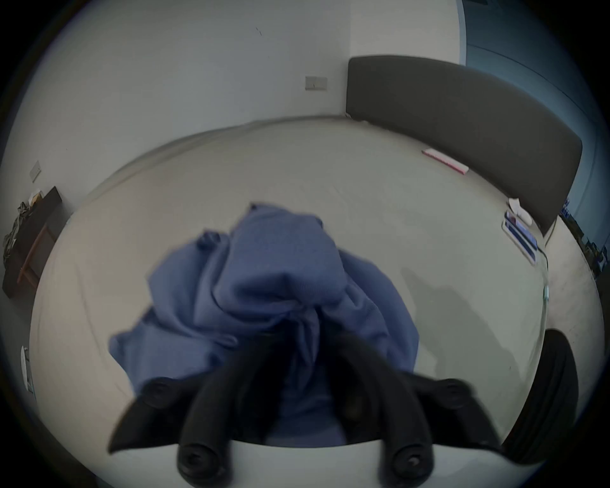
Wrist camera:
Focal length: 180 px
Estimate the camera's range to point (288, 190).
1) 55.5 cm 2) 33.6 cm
2)

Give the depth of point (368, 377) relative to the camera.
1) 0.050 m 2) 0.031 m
1)

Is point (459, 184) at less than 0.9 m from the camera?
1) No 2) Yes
2)

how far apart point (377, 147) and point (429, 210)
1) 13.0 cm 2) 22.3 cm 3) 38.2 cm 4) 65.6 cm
3)

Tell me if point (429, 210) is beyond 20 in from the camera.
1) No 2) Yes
1)

